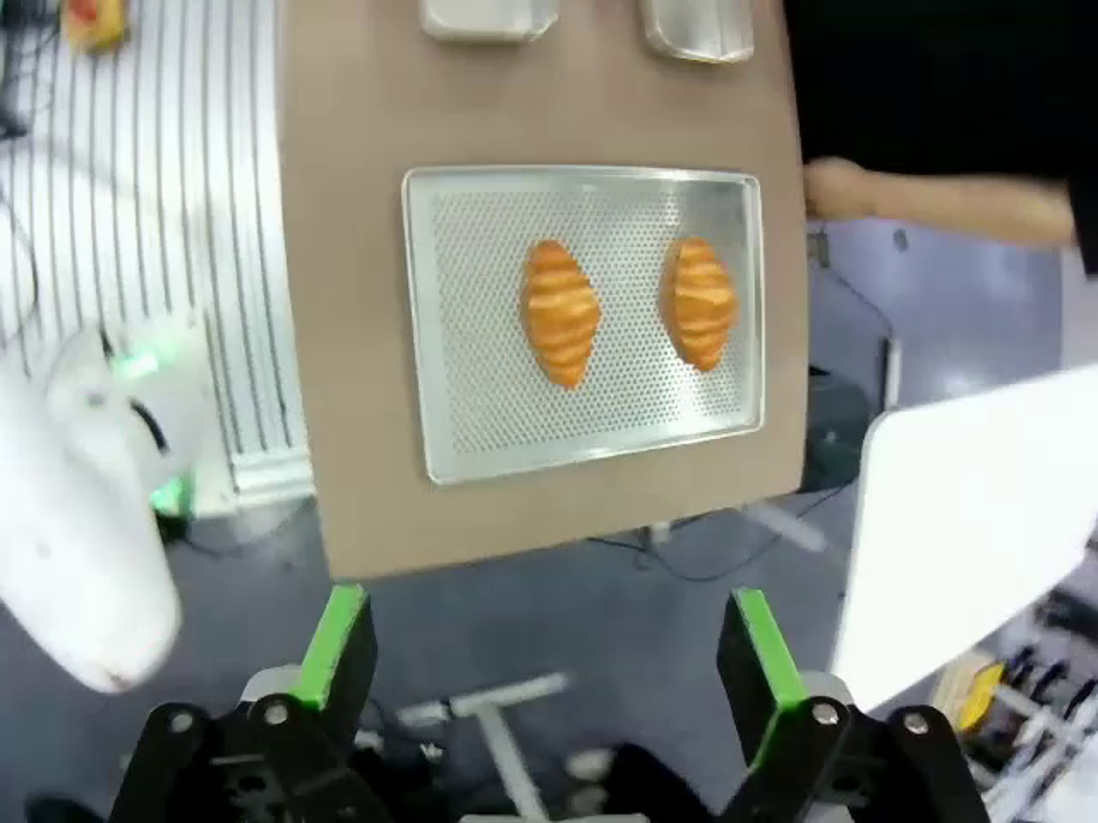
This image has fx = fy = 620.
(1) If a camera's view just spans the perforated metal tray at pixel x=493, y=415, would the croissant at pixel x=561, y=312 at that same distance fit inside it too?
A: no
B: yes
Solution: B
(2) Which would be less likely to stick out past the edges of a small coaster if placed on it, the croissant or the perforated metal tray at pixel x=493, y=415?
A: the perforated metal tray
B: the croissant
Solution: B
